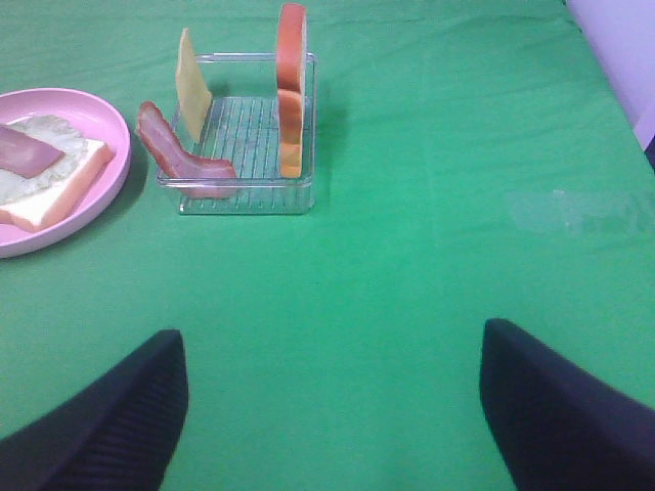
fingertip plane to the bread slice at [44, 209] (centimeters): 31.9
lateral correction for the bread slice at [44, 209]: left
